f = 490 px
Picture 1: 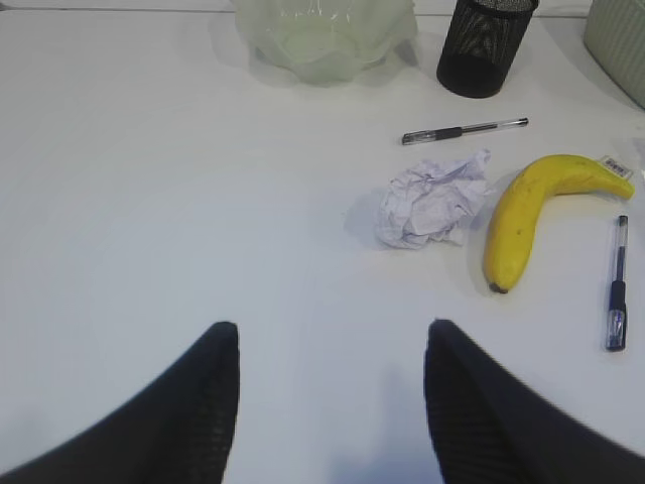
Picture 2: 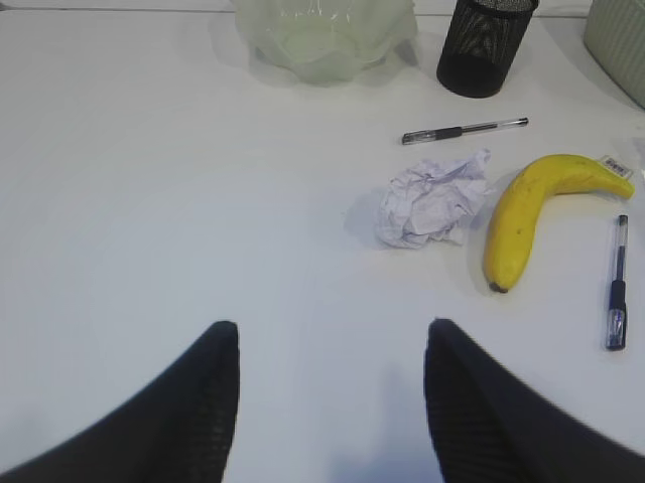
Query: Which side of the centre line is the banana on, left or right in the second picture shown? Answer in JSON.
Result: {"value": "right"}
